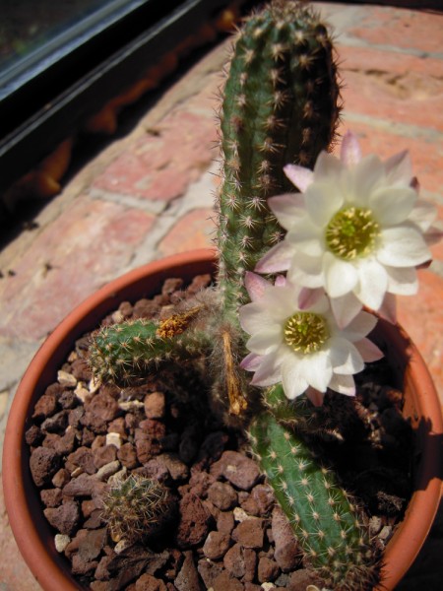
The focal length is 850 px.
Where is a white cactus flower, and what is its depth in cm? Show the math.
Location: (352, 229)
Endpoints: (337, 319), (378, 158)
Size in the image = sqrt((378 - 337)^2 + (319 - 158)^2) = 166 px
Actual size ≈ 4.6 cm
Distance = focal length * actual size / size in the image = 850 * 4.6 / 166 = 23.6 cm
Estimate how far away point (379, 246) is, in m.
0.238
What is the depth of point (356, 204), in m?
0.237
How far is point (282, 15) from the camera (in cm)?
25.0
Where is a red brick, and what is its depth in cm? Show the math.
Location: (163, 159)
Endpoints: (107, 190), (215, 126)
Size in the image = sqrt((215 - 107)^2 + (190 - 126)^2) = 126 px
Actual size ≈ 7.3 cm
Distance = focal length * actual size / size in the image = 850 * 7.3 / 126 = 49.2 cm
